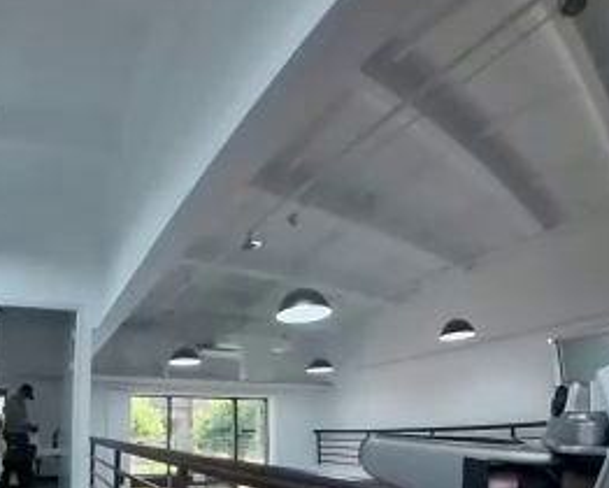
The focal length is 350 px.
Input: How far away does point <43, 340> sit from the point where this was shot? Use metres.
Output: Somewhere near 4.47 m.
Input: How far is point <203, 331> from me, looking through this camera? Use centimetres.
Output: Roughly 671 cm.
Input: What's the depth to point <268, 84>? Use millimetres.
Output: Around 1217 mm.
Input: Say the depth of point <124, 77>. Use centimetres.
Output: Depth: 261 cm.
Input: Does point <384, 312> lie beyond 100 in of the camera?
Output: yes
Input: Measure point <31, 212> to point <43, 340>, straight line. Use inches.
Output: Approximately 106 in.
